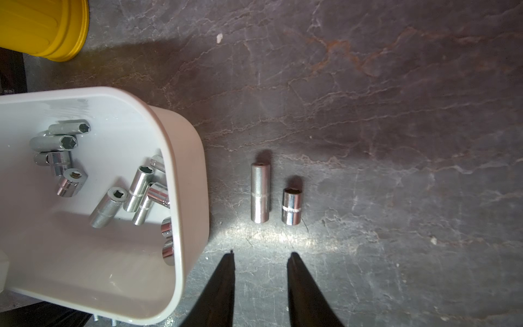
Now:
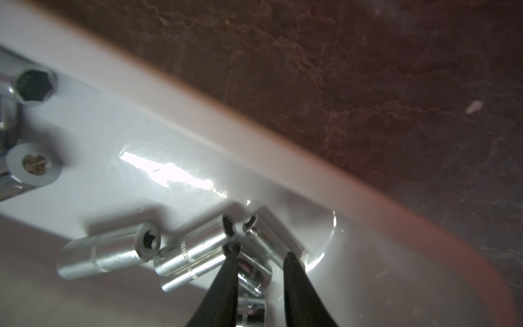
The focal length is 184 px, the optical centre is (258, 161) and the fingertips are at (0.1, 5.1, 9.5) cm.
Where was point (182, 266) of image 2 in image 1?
[136, 202]
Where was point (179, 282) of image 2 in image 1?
[141, 215]
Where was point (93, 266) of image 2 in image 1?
[103, 216]
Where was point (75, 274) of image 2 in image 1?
[99, 223]
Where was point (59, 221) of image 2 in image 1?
[88, 206]
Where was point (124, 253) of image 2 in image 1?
[110, 204]
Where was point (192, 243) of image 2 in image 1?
[134, 187]
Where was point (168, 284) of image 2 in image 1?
[137, 219]
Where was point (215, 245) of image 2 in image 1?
[142, 181]
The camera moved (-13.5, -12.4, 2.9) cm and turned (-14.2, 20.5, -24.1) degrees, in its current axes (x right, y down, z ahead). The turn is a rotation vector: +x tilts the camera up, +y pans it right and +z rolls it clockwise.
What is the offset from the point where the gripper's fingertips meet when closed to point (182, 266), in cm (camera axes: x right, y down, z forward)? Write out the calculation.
Match in image 1: (136, 202)
Lens distortion: small
Without the rotation = (136, 202) rotated by (14.2, -20.5, 24.1) degrees = (4, 69)
Parallax in y = 69 - 266 = -197 px
Pixels from centre = 69 - 161 = -92 px
Depth = (focal length · move down - pixels from centre · move ahead) / parallax = (184 · (-12.4) - (-92) · 2.9) / (-197) = (-2281.6 - (-266.8)) / (-197) = -2014.8 / (-197) = 10.2 cm
Right of the camera ≈ -4.2 cm
Down from the camera ≈ 5.5 cm
Offset = (right, down, depth) - fingertips = (-4.2, 5.5, 10.2) - (0.1, 5.1, 9.5) = (-4.3, 0.4, 0.7) cm
Between the fingers? maybe
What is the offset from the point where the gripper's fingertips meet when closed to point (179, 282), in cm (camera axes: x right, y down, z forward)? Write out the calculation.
Match in image 1: (141, 215)
Lens distortion: small
Without the rotation = (141, 215) rotated by (14.2, -20.5, 24.1) degrees = (10, 91)
Parallax in y = 91 - 282 = -191 px
Pixels from centre = 91 - 161 = -70 px
Depth = (focal length · move down - pixels from centre · move ahead) / parallax = (184 · (-12.4) - (-70) · 2.9) / (-191) = (-2281.6 - (-203)) / (-191) = -2078.6 / (-191) = 10.9 cm
Right of the camera ≈ -4.7 cm
Down from the camera ≈ 6.7 cm
Offset = (right, down, depth) - fingertips = (-4.7, 6.7, 10.9) - (0.1, 5.1, 9.5) = (-4.8, 1.6, 1.4) cm
Between the fingers? no
